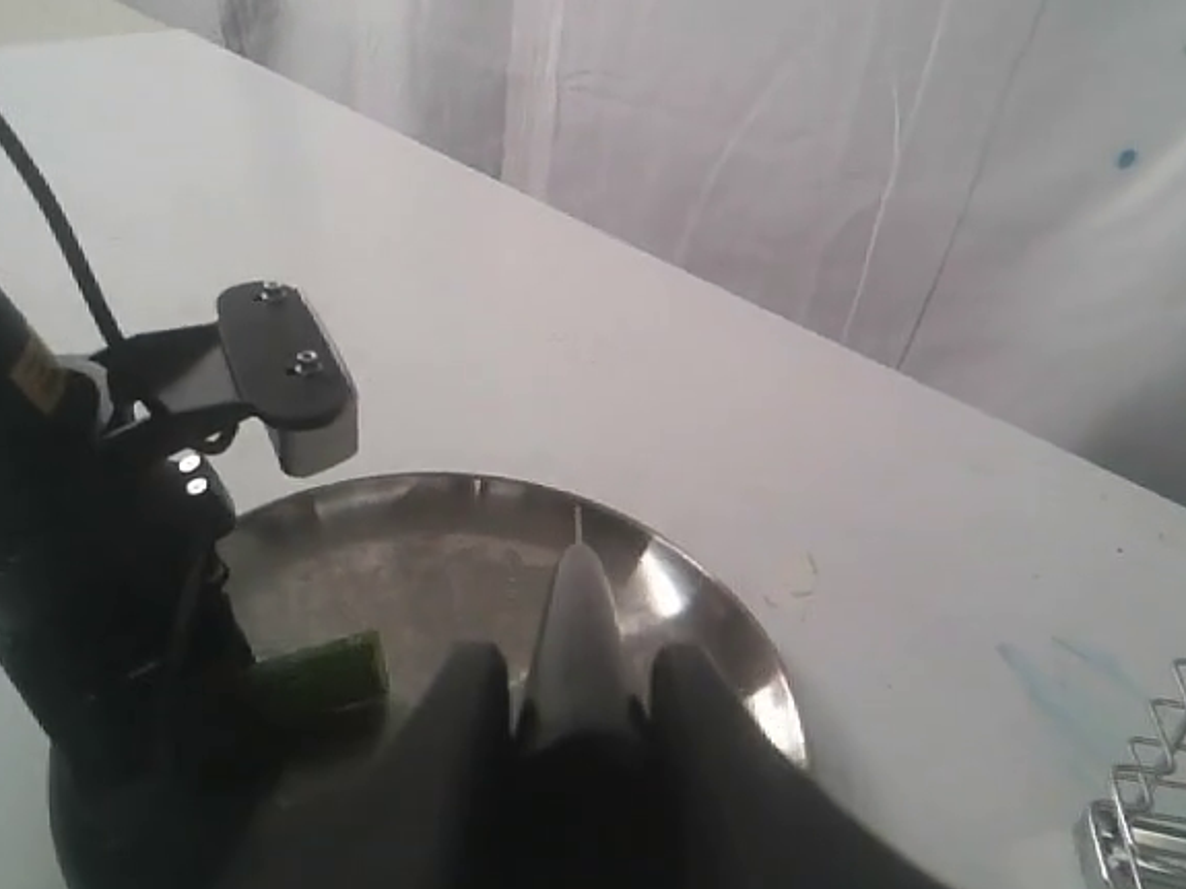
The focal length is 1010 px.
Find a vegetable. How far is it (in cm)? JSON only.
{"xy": [328, 677], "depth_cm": 35.8}
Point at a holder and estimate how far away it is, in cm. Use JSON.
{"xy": [1164, 869], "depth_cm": 38.5}
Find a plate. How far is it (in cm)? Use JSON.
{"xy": [444, 545], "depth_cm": 44.4}
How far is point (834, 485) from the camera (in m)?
0.547
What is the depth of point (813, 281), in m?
0.746
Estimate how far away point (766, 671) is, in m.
0.407
